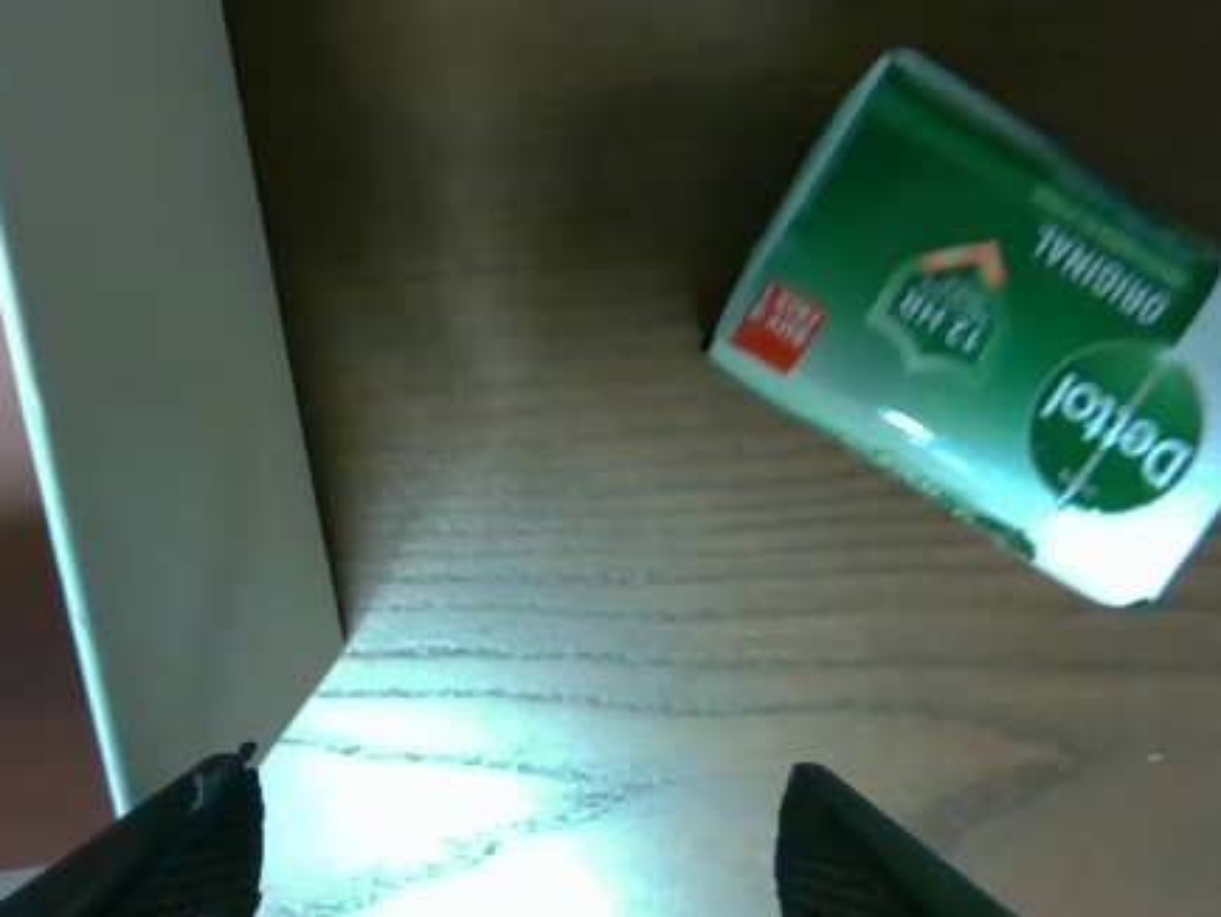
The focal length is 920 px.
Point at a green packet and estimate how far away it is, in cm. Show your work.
Location: (1014, 336)
Edge pixels: (925, 494), (1112, 193)
Size in the image = √((1112 − 925)² + (494 − 193)²) = 354 px
Actual size ≈ 5.4 cm
Depth = focal length × actual size / size in the image = 920 × 5.4 / 354 = 14.0 cm
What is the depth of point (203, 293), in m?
0.144
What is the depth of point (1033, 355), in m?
0.142
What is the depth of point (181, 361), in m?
0.133
